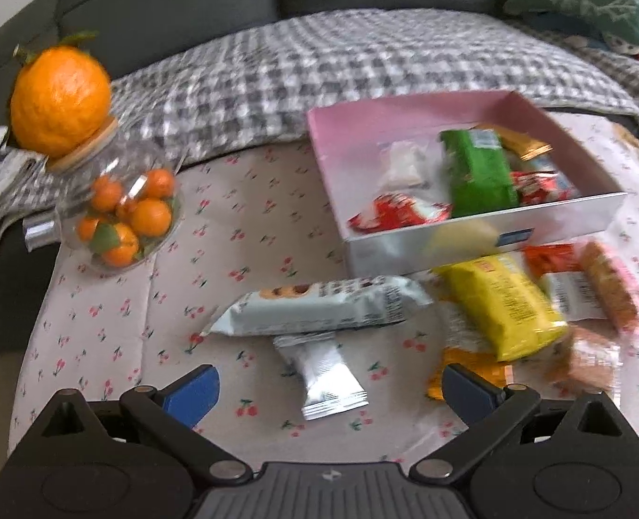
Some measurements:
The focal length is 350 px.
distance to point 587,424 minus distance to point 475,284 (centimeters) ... -13
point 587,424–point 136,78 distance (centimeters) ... 81
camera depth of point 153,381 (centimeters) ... 22
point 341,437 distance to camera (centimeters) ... 18
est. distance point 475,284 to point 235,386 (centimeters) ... 16
